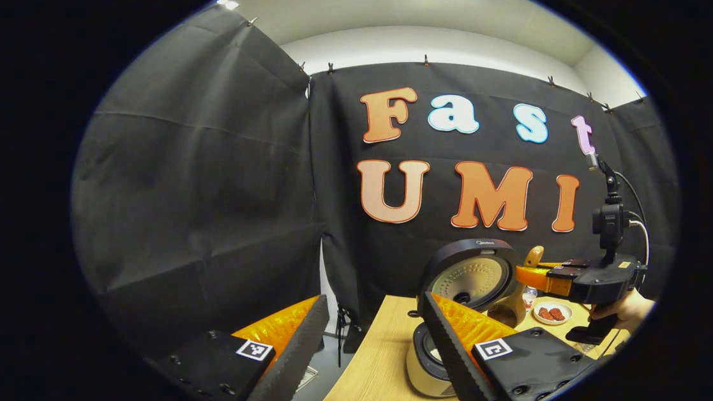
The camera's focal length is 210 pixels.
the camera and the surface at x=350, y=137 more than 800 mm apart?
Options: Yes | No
Yes

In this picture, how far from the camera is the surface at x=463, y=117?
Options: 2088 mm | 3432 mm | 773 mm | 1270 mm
773 mm

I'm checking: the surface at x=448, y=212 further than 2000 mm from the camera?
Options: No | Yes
No

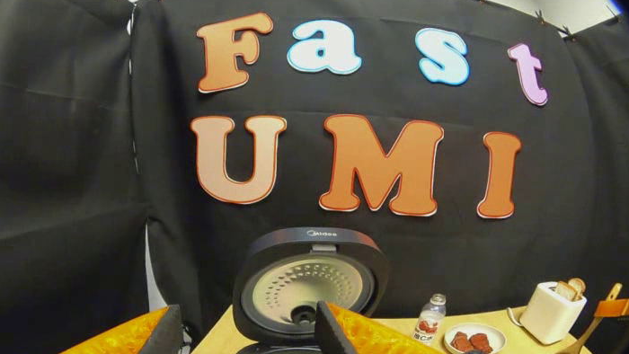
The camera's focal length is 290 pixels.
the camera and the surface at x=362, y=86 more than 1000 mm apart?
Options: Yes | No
No

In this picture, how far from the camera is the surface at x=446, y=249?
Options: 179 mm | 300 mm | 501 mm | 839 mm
839 mm

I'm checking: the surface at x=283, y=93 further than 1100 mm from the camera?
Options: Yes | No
No

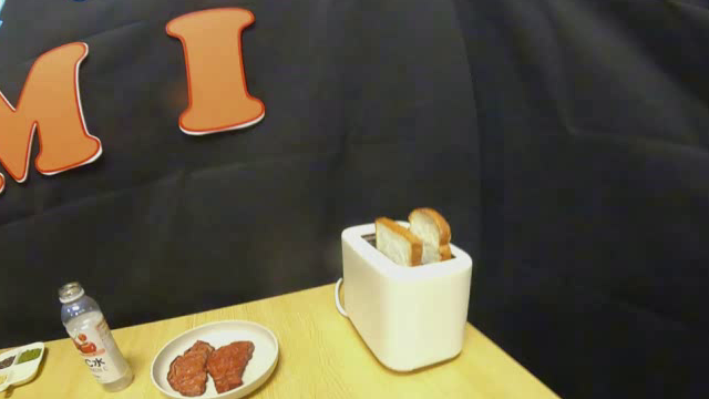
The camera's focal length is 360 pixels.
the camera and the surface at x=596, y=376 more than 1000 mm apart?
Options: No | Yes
No

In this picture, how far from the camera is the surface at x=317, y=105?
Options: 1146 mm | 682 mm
682 mm

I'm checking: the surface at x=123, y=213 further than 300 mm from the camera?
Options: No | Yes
Yes

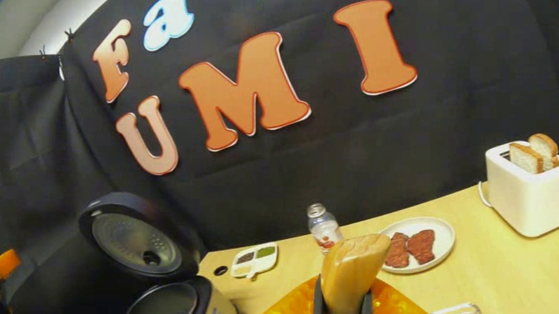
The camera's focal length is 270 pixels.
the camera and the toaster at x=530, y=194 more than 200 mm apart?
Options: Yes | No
Yes

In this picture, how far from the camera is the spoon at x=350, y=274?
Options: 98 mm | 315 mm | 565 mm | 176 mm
98 mm

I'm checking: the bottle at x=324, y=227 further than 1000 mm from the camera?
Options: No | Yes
No

